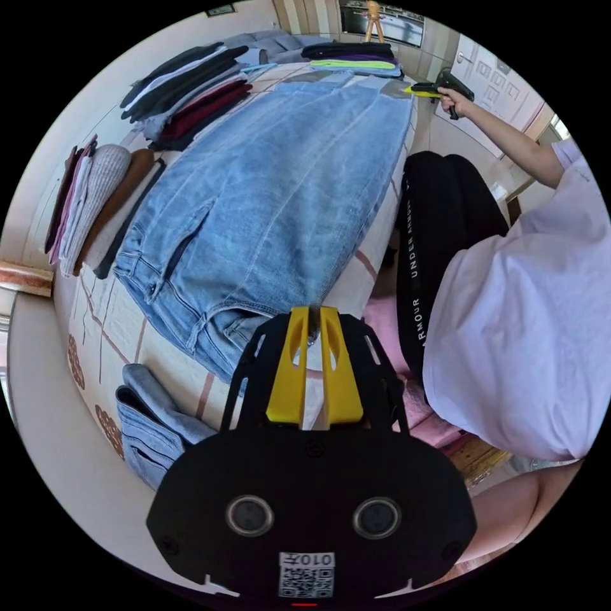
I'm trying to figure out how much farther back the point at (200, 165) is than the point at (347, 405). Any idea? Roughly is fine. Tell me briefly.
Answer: Estimated 23 centimetres.
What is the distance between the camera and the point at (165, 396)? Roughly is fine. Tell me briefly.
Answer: Depth: 24 centimetres.
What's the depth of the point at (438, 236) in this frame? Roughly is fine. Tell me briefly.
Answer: Looks like 29 centimetres.
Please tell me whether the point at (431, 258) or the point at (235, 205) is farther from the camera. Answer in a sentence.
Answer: It would be the point at (431, 258).
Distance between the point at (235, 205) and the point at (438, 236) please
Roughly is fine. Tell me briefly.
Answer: Best guess: 39 centimetres.
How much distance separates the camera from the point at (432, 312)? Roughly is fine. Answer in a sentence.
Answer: It's 28 centimetres away.
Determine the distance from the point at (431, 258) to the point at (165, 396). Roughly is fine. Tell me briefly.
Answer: 57 centimetres
